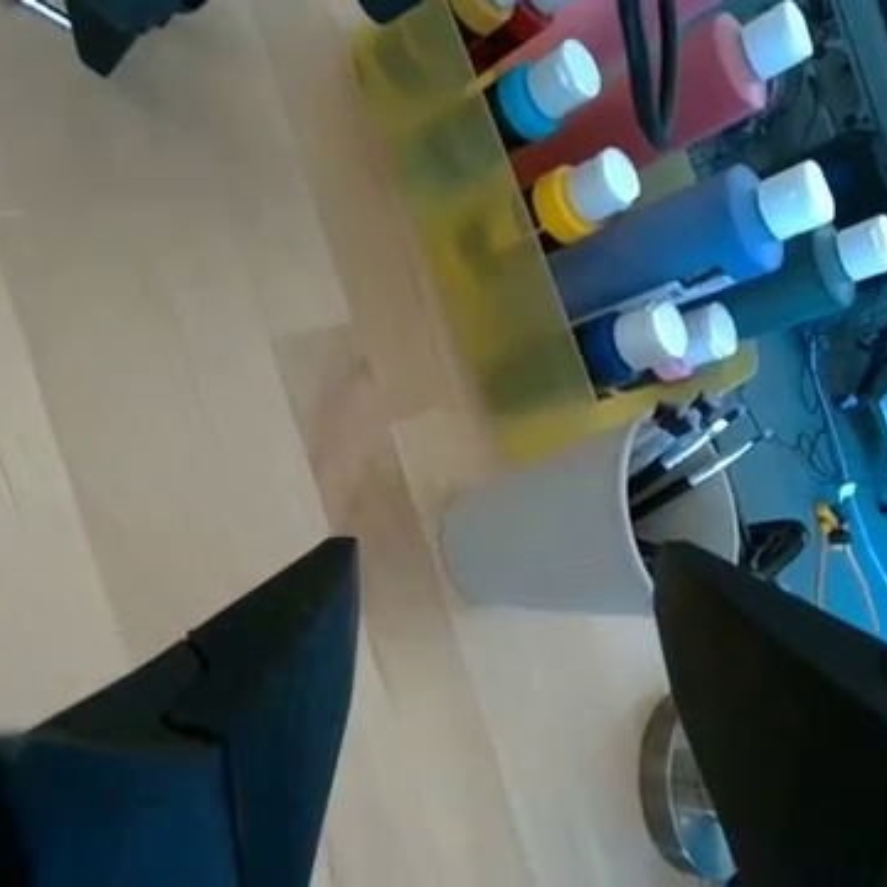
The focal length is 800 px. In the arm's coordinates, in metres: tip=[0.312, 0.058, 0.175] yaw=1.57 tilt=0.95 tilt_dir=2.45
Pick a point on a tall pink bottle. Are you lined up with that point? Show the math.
Tall pink bottle: pixel (737, 52)
Spot straight below the gripper: (64, 643)
Error right in the image ≈ 0.221 m
Error up in the image ≈ 0.273 m
Image right, in the arm's axes = (cos(yaw), sin(yaw)) = (cos(1.57), sin(1.57)) = (0.001, 1.000)
Image up, in the arm's axes = (-sin(yaw), cos(yaw)) = (-1.000, 0.001)
Move = error right · image right + error up · image up = 0.221 · (0.001, 1.000) + 0.273 · (-1.000, 0.001) = (-0.273, 0.221) m
Target = tip + move = (0.312, 0.058) + (-0.273, 0.221) = (0.039, 0.279) m
Distance to move = √((-0.273)² + 0.221²) = 0.351 m
Lined up (within 0.02 m)? 0.351 ≥ 0.02, so no
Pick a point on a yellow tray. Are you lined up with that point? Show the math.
Yellow tray: pixel (410, 57)
Spot straight below the gripper: (64, 643)
Error right in the image ≈ 0.104 m
Error up in the image ≈ 0.266 m
Image right, in the arm's axes = (cos(yaw), sin(yaw)) = (cos(1.57), sin(1.57)) = (0.001, 1.000)
Image up, in the arm's axes = (-sin(yaw), cos(yaw)) = (-1.000, 0.001)
Move = error right · image right + error up · image up = 0.104 · (0.001, 1.000) + 0.266 · (-1.000, 0.001) = (-0.266, 0.104) m
Target = tip + move = (0.312, 0.058) + (-0.266, 0.104) = (0.046, 0.162) m
Distance to move = √((-0.266)² + 0.104²) = 0.286 m
Lined up (within 0.02 m)? 0.286 ≥ 0.02, so no
